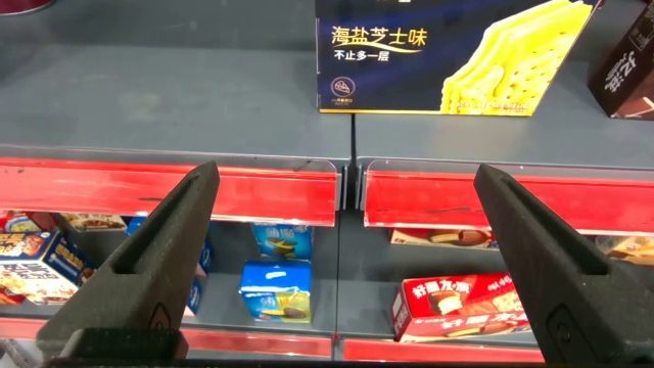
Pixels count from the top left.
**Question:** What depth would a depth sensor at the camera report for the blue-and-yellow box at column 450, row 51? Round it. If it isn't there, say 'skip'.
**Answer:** 22cm

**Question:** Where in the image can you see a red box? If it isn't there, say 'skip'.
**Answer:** column 460, row 305

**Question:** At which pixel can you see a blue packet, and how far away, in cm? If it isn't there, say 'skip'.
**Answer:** column 274, row 289, 46cm

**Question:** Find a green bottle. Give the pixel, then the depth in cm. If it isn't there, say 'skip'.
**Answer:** skip

